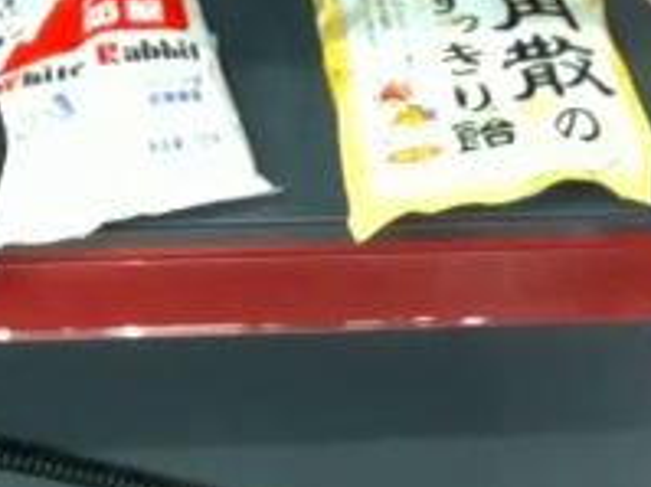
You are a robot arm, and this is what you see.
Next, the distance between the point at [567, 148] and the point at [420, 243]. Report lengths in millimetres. 65 mm
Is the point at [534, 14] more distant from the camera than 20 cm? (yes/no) yes
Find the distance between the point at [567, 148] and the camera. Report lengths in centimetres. 40 cm
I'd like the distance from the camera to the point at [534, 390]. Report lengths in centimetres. 75 cm
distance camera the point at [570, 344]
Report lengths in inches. 30 in
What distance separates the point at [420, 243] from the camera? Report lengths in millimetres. 400 mm
